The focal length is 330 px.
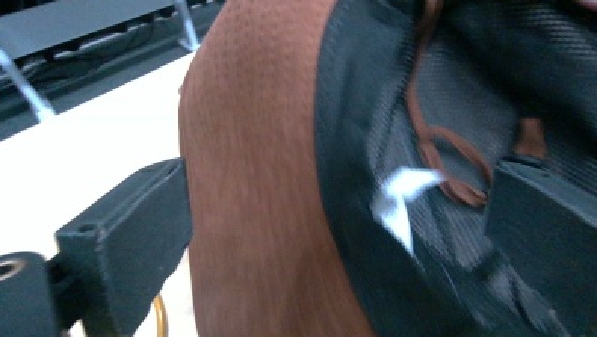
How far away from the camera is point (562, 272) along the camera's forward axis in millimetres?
69

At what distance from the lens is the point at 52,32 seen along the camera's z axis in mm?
1361

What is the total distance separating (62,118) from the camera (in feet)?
1.321

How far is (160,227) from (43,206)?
0.312 meters

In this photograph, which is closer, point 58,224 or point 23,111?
point 58,224

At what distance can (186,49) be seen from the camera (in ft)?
5.851

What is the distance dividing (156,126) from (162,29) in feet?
6.215

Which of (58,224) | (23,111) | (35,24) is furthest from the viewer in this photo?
(23,111)

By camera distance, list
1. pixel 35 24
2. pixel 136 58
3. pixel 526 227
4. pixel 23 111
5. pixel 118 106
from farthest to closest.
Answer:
1. pixel 136 58
2. pixel 23 111
3. pixel 35 24
4. pixel 118 106
5. pixel 526 227

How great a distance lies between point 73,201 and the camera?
1.029ft

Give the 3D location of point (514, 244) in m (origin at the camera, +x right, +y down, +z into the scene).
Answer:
(0.056, 0.020, 0.083)

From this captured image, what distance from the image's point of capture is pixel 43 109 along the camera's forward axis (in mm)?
1439

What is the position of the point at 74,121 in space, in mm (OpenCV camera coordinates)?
(-268, -56, 397)

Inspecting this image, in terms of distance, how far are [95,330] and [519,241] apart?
98mm

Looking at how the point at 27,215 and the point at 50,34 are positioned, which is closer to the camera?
the point at 27,215

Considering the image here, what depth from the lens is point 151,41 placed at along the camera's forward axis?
1.880 metres

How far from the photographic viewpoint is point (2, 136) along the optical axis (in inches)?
54.76

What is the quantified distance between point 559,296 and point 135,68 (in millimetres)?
1932

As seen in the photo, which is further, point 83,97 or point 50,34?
point 83,97

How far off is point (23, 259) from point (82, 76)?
198.1 cm

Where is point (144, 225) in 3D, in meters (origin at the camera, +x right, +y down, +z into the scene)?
(-0.033, 0.012, 0.072)

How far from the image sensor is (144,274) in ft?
0.239

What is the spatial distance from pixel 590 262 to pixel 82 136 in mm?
441
